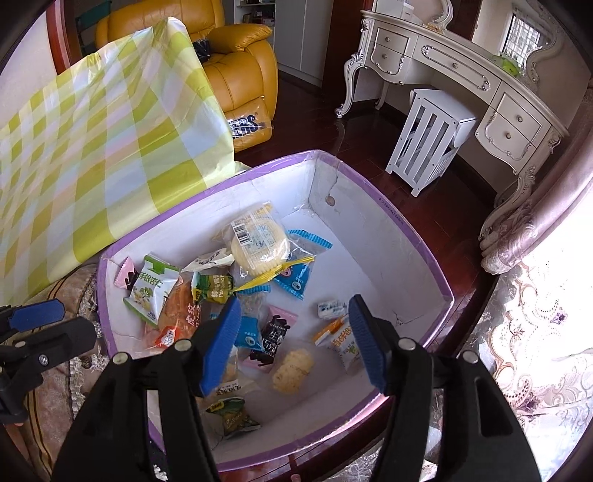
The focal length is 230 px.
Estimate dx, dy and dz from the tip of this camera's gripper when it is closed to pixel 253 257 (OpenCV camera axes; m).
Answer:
(-0.047, -0.022, 0.116)

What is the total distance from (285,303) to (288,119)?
1352 mm

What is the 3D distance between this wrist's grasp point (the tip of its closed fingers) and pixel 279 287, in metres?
0.168

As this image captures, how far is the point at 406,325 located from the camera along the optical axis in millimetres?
258

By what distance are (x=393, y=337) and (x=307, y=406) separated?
20.0 cm

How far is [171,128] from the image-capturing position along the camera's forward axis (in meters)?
0.243

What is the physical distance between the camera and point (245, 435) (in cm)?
18.6

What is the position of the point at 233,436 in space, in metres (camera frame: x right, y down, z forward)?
(-0.071, 0.221, 0.186)

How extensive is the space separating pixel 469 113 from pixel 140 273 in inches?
49.03

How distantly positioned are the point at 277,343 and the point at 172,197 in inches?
7.68

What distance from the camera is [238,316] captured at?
0.112 m

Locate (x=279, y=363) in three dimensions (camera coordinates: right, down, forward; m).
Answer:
(-0.019, 0.142, 0.246)

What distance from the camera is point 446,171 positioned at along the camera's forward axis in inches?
47.87

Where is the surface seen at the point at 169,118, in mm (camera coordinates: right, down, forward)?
(-176, -176, 248)

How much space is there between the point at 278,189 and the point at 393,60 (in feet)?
3.710

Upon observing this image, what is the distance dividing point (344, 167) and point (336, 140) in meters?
1.119

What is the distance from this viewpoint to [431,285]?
8.27 inches

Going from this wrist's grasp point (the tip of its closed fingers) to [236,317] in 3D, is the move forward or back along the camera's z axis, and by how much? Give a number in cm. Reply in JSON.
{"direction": "back", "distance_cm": 2.0}

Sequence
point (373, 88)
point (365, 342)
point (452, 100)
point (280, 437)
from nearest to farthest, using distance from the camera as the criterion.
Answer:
point (365, 342) → point (280, 437) → point (452, 100) → point (373, 88)

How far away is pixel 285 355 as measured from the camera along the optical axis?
0.251 metres

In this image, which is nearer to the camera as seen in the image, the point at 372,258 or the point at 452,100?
the point at 372,258

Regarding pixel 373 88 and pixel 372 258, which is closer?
pixel 372 258

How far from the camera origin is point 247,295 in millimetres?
259

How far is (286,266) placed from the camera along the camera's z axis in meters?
0.254

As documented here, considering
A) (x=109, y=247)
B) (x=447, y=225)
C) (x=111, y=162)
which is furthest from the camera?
(x=447, y=225)

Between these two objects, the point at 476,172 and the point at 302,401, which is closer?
the point at 302,401

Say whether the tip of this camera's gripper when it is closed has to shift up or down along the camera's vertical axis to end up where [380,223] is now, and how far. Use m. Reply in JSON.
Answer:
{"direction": "up", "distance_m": 0.062}
